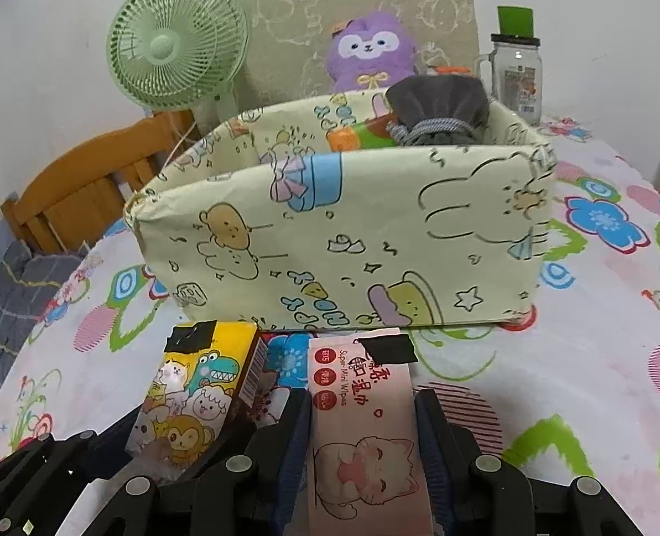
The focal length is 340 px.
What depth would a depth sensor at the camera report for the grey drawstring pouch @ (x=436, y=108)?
0.164m
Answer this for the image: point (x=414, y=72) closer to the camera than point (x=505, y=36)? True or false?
False
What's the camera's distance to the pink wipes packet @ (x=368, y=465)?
0.099m
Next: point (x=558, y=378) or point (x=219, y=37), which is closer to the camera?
Point (x=558, y=378)
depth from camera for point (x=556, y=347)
0.146m
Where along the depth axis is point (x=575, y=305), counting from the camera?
0.163m
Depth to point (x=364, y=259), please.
0.145m
